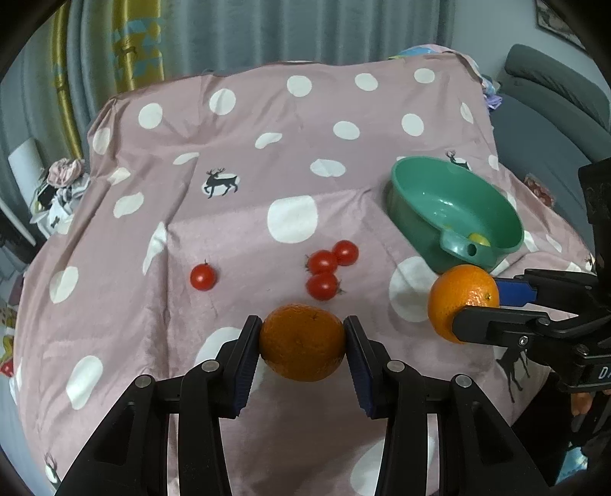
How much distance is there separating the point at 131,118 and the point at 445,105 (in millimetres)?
849

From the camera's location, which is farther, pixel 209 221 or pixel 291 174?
pixel 291 174

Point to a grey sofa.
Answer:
(554, 115)

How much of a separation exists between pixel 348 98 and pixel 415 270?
0.537m

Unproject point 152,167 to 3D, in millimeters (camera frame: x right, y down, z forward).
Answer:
(-349, -215, 430)

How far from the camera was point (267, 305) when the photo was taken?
9.03 inches

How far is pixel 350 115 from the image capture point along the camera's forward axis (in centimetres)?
52.7

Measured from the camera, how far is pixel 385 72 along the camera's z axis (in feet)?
1.643

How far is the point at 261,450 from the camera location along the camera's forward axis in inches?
5.28

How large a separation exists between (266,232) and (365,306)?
14.8 centimetres

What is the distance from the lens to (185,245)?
0.260 m

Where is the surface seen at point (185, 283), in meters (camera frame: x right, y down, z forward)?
(-0.131, 0.025, 0.237)

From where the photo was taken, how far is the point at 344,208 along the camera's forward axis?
0.996 ft

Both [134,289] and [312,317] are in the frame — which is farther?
[134,289]

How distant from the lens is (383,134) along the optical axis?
0.532 meters

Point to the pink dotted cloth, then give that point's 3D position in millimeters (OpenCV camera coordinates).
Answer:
(229, 198), at (-115, -96, 343)

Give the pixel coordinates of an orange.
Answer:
(303,342)

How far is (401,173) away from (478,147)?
46.2 cm

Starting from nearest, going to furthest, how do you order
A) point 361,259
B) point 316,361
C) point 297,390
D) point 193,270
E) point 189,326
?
point 316,361 → point 297,390 → point 189,326 → point 193,270 → point 361,259

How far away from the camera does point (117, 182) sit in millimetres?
385
